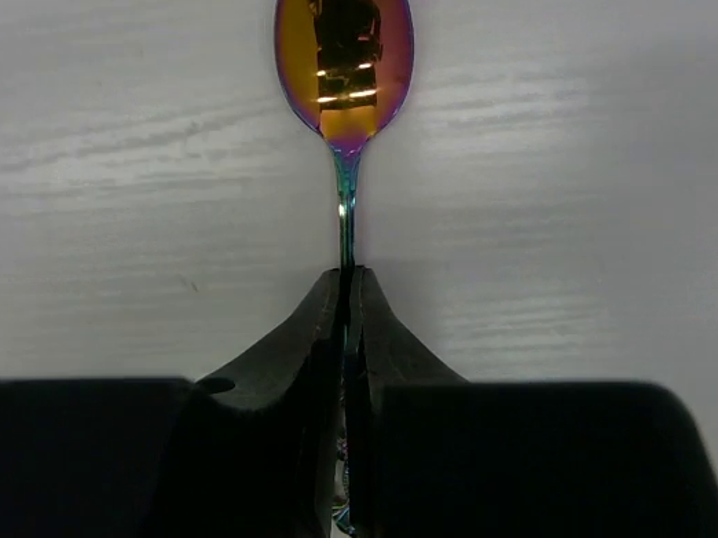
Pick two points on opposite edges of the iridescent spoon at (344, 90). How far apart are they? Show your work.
Real size ≈ 2.9 cm
Opposite edges: (285, 90), (407, 90)
Apparent size = 407 - 285 = 122 px
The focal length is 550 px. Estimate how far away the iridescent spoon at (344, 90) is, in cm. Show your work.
Distance = focal length × real size / apparent size = 550 × 2.9 / 122 = 13.1 cm
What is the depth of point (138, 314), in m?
0.154
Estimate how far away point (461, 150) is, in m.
0.149
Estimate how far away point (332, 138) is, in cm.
13.1
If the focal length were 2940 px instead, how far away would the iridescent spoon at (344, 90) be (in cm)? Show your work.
Distance = focal length × real size / apparent size = 2940 × 2.9 / 122 = 69.9 cm
